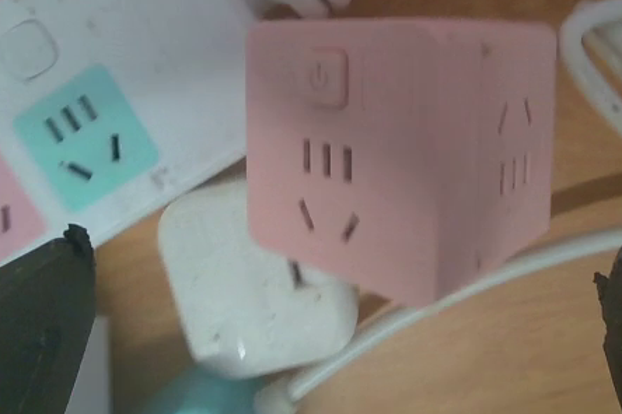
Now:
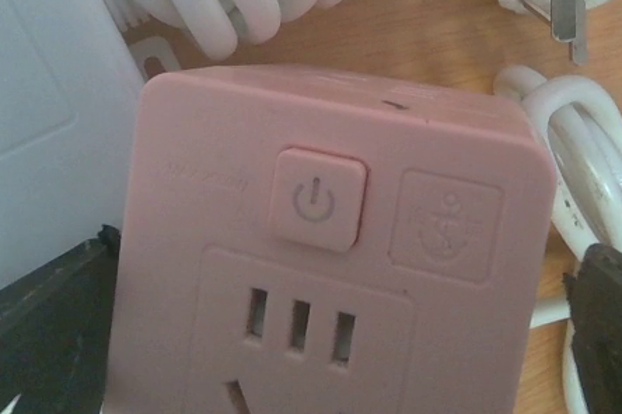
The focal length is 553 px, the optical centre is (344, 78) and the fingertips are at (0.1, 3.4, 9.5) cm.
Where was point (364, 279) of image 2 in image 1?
[353, 124]
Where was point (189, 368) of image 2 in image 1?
[280, 195]
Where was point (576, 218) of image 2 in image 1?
out of view
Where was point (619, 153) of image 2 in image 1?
out of view
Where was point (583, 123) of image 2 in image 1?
out of view
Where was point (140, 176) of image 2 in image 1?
[249, 83]
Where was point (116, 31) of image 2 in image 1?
[249, 12]
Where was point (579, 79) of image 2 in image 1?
out of view
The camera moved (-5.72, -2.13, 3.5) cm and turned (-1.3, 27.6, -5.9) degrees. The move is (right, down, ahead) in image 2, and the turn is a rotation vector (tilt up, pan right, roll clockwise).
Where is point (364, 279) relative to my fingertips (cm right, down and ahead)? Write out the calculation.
In image 1: (353, 124)
Lens distortion: small
Without the rotation = (353, 124) rotated by (1.3, -27.6, 5.9) degrees = (62, 102)
Disparity in x = 62 - 364 = -302 px
Pixels from centre = 62 - 344 = -282 px
Depth = (focal length · move right - pixels from centre · move ahead) / disparity = (553 · (-5.72) - (-282) · 3.5) / (-302) = (-3163.16 - (-987)) / (-302) = -2176.16 / (-302) = 7.2 cm
Right of the camera = (x - centre x) · depth / focal length = (364 - 344) · 7.2 / 553 = 0.3 cm
Down from the camera = (y - centre y) · depth / focal length = (279 - 78) · 7.2 / 553 = 2.6 cm
From the fingertips = (right, down, depth) - fingertips = (0.3, 2.6, 7.2) - (0.1, 3.4, 9.5) = (0.2, -0.8, -2.3) cm
Would the fingertips close on that exact spot? maybe
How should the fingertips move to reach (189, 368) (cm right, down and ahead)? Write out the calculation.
In image 1: (280, 195)
Lens distortion: small
Without the rotation = (280, 195) rotated by (1.3, -27.6, 5.9) degrees = (-45, 180)
Disparity in x = -45 - 189 = -234 px
Pixels from centre = -45 - 344 = -389 px
Depth = (focal length · move right - pixels from centre · move ahead) / disparity = (553 · (-5.72) - (-389) · 3.5) / (-234) = (-3163.16 - (-1361.5)) / (-234) = -1801.66 / (-234) = 7.7 cm
Right of the camera = (x - centre x) · depth / focal length = (189 - 344) · 7.7 / 553 = -2.2 cm
Down from the camera = (y - centre y) · depth / focal length = (368 - 78) · 7.7 / 553 = 4.0 cm
From the fingertips = (right, down, depth) - fingertips = (-2.2, 4.0, 7.7) - (0.1, 3.4, 9.5) = (-2.3, 0.6, -1.8) cm
Would the fingertips close on that exact spot? maybe
